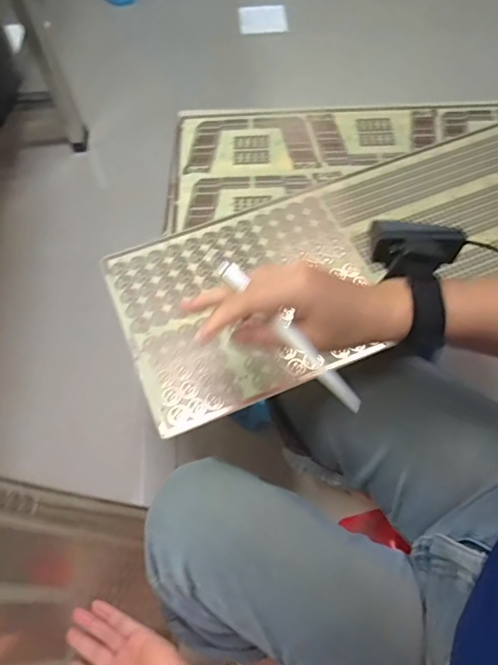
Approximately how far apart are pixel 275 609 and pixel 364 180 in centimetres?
47.7

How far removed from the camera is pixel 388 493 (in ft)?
1.780

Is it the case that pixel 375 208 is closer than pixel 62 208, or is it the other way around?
pixel 375 208

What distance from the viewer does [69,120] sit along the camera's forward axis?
121.6 centimetres

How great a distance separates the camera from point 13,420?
1.312 m

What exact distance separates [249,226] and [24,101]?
0.901 metres

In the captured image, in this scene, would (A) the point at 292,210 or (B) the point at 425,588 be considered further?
(A) the point at 292,210

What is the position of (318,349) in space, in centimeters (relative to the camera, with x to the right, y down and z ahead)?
(5.0, 1.2, 35.6)

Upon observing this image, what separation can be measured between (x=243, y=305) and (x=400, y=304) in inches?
4.55

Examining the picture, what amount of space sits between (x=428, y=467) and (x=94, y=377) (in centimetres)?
115.4

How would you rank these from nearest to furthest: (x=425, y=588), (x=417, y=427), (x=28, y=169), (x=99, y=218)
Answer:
(x=425, y=588)
(x=417, y=427)
(x=28, y=169)
(x=99, y=218)

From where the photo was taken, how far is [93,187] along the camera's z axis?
52.58 inches

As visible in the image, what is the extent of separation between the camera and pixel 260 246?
56.3 cm

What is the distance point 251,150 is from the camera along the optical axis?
63.5 cm

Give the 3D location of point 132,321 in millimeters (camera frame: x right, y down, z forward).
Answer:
(-123, -11, 521)

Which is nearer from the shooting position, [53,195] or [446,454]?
[446,454]

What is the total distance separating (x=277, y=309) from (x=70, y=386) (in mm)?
1217

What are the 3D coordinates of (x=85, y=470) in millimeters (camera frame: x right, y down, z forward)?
(-468, 396, 1415)

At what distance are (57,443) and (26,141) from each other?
0.796m

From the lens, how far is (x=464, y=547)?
416 millimetres

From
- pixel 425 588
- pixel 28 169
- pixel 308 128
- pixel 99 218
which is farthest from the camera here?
pixel 99 218

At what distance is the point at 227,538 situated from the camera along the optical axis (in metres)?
0.443

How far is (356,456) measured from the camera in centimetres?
54.0
